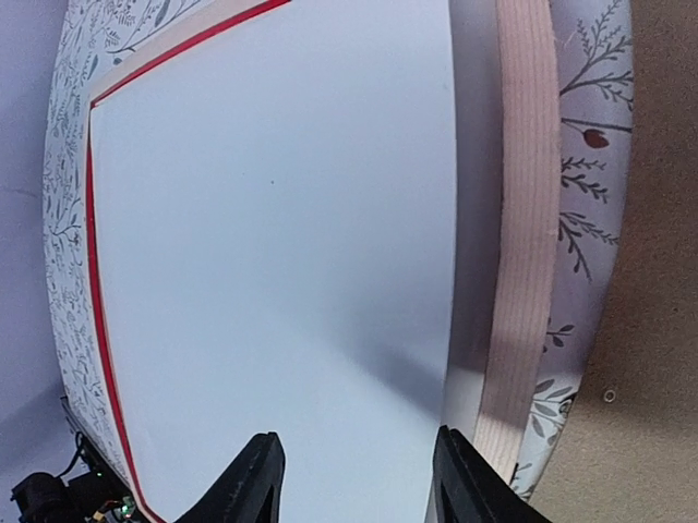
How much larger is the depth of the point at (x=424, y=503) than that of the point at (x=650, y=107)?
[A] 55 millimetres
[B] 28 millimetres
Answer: [A] 55 millimetres
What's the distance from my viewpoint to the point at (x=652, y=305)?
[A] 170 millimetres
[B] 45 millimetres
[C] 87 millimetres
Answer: [C] 87 millimetres
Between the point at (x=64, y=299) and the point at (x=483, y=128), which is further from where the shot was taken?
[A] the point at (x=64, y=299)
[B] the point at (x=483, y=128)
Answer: [A] the point at (x=64, y=299)
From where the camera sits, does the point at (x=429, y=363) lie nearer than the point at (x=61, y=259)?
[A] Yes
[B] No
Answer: [A] Yes
